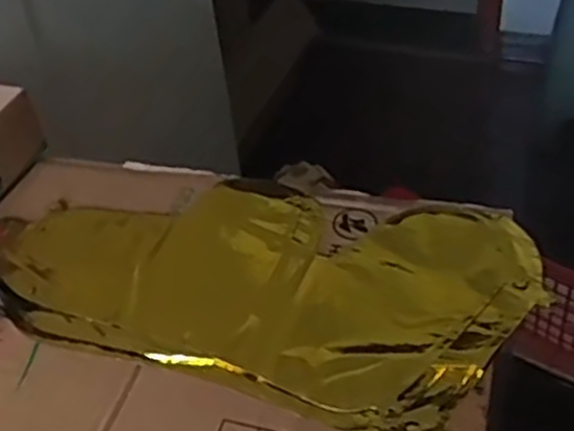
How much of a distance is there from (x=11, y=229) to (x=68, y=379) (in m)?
0.190

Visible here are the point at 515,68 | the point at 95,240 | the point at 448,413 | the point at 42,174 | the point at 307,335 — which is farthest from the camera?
the point at 515,68

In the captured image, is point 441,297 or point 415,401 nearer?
point 415,401

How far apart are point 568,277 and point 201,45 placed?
33.42 inches

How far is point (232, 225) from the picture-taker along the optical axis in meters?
0.668

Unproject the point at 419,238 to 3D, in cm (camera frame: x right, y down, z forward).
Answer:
(11.2, 1.9, 65.4)

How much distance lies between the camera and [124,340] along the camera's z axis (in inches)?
22.84

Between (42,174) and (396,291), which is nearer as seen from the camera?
(396,291)

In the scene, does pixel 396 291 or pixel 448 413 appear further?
pixel 396 291

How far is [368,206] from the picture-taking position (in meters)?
0.683

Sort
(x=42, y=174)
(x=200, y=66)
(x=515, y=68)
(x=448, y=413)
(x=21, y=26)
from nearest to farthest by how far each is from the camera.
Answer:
(x=448, y=413) → (x=42, y=174) → (x=21, y=26) → (x=200, y=66) → (x=515, y=68)

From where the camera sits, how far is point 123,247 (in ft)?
2.167

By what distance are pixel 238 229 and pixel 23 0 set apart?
0.428 metres

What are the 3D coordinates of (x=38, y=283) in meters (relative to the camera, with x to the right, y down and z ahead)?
(-0.206, 0.056, 0.635)

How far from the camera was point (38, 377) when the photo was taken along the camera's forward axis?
567mm

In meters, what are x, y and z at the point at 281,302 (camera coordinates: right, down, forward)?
(-0.004, 0.068, 0.608)

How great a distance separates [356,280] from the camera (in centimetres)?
61.9

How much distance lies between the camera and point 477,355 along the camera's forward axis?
0.566 metres

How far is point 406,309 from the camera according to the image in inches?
23.41

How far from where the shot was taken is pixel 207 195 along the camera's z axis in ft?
2.296

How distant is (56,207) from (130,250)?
0.300ft

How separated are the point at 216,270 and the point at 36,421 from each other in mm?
177

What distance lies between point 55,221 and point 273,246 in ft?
0.657
